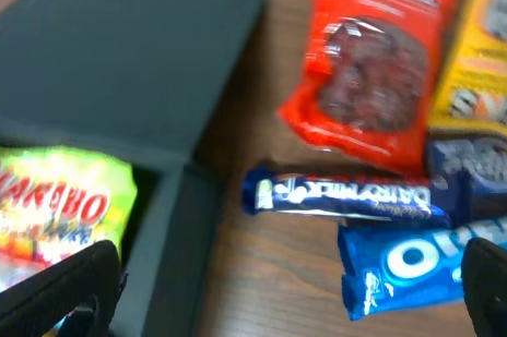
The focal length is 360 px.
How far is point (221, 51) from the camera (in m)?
0.246
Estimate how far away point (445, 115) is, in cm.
24.5
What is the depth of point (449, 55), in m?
0.262
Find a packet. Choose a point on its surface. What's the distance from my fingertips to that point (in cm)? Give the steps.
Where the fingertips would meet: pixel (284, 269), depth: about 9.5 cm
Packet: pixel (355, 109), depth: about 23.8 cm
Ahead = object depth - fingertip depth = 23.8 - 9.5 = 14.3 cm
Right of the fingertips: about 4.7 cm
Down from the fingertips: about -5.5 cm
Distance = sqrt(ahead^2 + right^2 + down^2) = sqrt(14.3^2 + 4.7^2 + (-5.5)^2) = 16.0 cm
